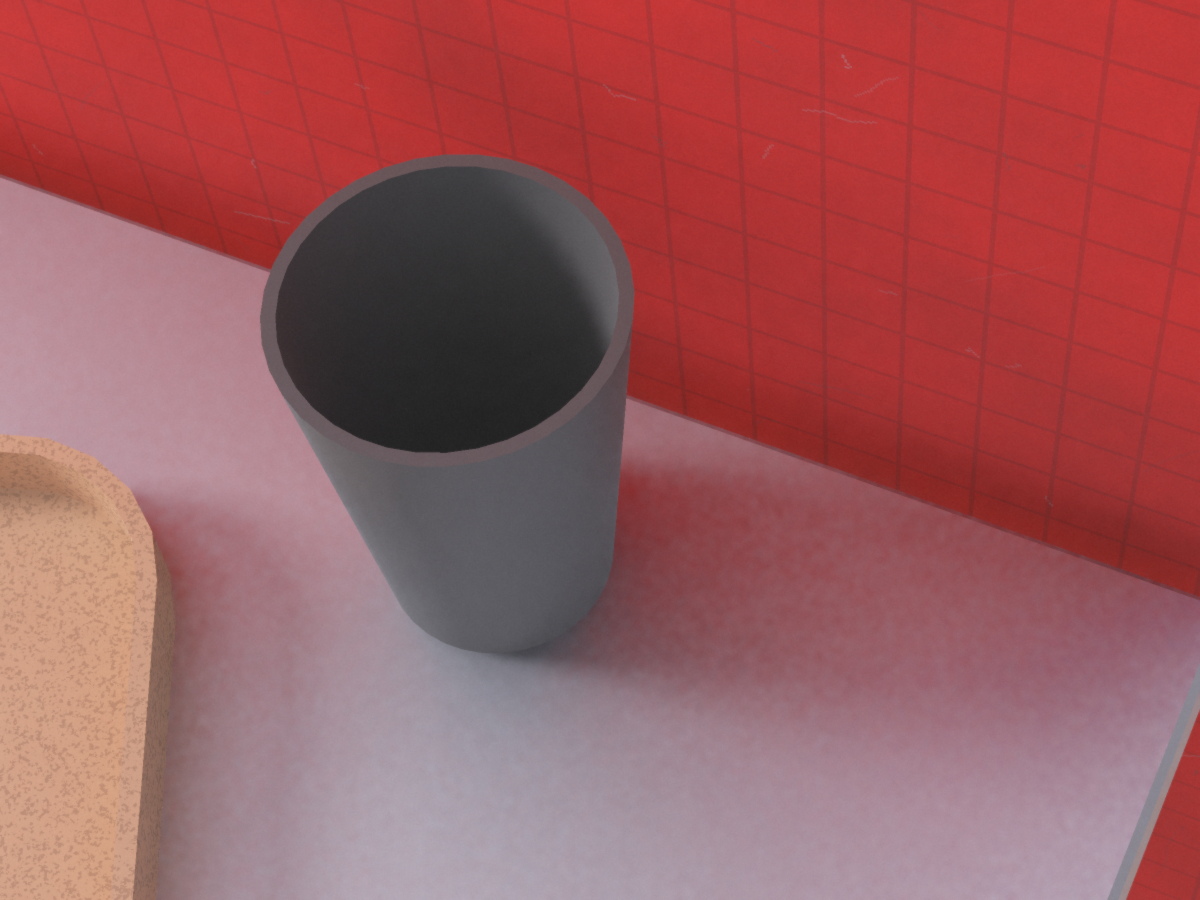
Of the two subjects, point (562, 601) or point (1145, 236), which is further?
point (562, 601)

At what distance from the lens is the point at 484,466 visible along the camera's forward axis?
0.517m

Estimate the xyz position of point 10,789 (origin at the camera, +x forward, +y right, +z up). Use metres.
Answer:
(0.593, -0.126, -0.073)

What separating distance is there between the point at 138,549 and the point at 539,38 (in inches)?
5.62

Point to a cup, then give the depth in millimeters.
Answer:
(461, 360), 598 millimeters

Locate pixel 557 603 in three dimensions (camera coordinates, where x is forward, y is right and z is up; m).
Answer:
(0.589, -0.009, -0.033)

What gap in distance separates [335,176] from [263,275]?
0.108 feet

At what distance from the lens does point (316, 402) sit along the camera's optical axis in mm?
558

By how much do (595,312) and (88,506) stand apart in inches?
5.49

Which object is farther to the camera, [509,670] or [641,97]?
[509,670]

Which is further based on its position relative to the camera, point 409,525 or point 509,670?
point 509,670

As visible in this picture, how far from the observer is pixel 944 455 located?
63.0cm

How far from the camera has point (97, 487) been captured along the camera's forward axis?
0.611 meters

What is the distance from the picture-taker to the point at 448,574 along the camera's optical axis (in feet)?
1.851

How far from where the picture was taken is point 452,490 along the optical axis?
525 mm

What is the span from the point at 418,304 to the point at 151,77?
10.8 cm

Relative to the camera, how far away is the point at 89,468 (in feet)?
2.013

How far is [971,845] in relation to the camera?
57.3cm
